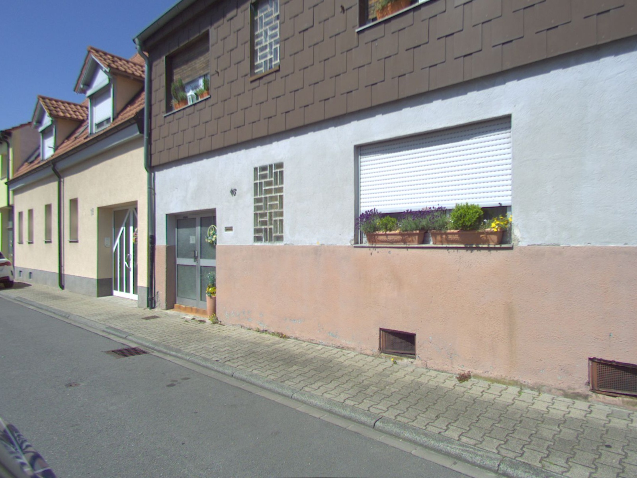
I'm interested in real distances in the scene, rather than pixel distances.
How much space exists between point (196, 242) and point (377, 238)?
4563 mm

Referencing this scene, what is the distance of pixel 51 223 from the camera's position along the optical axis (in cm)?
1406

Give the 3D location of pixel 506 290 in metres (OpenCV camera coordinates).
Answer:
(1.89, 0.51, 3.96)

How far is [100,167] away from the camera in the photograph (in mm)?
10977

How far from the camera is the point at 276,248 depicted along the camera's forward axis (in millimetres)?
6271

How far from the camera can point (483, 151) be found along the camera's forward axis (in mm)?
4327

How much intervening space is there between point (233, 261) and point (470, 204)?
4242 mm

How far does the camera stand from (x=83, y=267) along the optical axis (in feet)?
39.0

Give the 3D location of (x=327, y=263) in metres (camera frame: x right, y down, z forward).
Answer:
(0.14, 0.34, 5.55)

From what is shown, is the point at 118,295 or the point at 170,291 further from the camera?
the point at 118,295

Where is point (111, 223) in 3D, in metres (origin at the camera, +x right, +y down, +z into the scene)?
(-5.93, -0.43, 11.48)

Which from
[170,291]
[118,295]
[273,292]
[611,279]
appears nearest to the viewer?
[611,279]

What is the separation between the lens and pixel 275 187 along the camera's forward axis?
264 inches

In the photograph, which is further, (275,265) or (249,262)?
(249,262)

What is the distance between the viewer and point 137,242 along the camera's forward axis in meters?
9.34

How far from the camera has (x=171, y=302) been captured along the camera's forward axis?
883cm

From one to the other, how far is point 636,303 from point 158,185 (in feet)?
28.0

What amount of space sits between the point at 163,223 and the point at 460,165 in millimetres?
6666

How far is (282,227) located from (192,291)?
154 inches

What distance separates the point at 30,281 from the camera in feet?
52.9

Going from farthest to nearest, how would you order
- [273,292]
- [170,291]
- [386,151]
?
[170,291] > [273,292] > [386,151]

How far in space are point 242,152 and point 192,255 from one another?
8.42ft

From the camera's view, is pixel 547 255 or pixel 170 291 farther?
pixel 170 291
